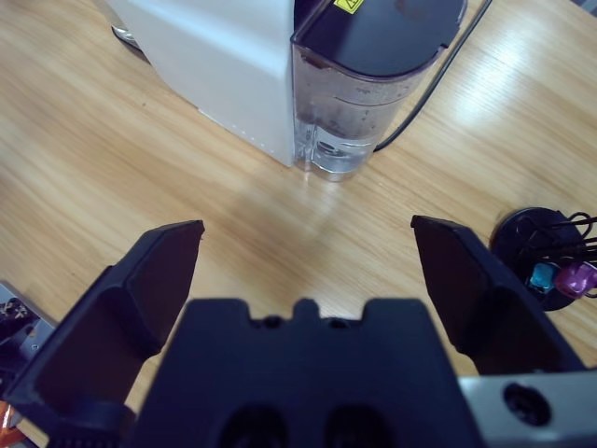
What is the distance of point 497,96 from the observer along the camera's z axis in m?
0.327

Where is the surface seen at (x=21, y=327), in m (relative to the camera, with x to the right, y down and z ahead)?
(-0.271, 0.086, 0.255)

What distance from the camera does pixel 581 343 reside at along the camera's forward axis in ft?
0.945

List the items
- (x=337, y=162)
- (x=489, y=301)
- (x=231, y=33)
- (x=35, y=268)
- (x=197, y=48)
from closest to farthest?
(x=489, y=301), (x=231, y=33), (x=197, y=48), (x=337, y=162), (x=35, y=268)

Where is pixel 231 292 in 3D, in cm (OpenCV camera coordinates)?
(-7.7, 5.8, 28.7)

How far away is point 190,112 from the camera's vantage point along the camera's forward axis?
0.315m

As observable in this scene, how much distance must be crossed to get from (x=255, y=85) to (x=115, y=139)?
21.3cm

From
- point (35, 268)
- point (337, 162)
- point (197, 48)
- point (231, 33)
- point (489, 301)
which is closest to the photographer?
point (489, 301)

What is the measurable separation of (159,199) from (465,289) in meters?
0.305

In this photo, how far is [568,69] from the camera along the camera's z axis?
0.335 m

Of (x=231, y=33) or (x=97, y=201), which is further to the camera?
(x=97, y=201)

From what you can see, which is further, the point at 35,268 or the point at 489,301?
the point at 35,268

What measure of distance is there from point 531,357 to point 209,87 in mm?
276

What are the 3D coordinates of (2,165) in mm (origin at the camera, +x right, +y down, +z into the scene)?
(-344, -80, 300)

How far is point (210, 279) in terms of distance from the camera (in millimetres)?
288

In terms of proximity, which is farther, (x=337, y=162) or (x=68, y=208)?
(x=68, y=208)

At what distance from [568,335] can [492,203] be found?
16.1 cm

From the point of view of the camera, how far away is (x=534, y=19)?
345 millimetres

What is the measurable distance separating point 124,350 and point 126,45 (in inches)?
15.56

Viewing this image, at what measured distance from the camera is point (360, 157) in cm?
25.8

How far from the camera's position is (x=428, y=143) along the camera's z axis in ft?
1.040

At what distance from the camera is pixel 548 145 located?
32.0 centimetres

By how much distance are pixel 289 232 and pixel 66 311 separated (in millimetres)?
242
